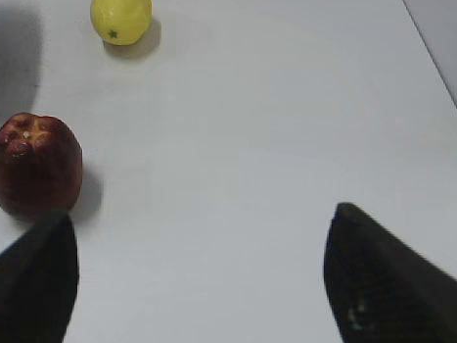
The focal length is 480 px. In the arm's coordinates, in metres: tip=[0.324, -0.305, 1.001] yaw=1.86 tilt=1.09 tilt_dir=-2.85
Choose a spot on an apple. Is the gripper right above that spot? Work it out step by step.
Apple: at (33, 165)
Going straight down, the gripper lands: below the image
Offset right in the image ≈ -0.113 m
Offset up in the image ≈ 0.137 m
Image right, in the arm's axes = (cos(yaw), sin(yaw)) = (cos(1.86), sin(1.86)) = (-0.285, 0.958)
Image up, in the arm's axes = (-sin(yaw), cos(yaw)) = (-0.958, -0.285)
Move = offset right · image right + offset up · image up = -0.113 · (-0.285, 0.958) + 0.137 · (-0.958, -0.285) = (-0.099, -0.147) m
Goal = tip + move = (0.324, -0.305) + (-0.099, -0.147) = (0.225, -0.452) m
Distance to move = √((-0.099)² + (-0.147)²) = 0.177 m
Lined up (within 0.02 m)? 0.177 ≥ 0.02, so no
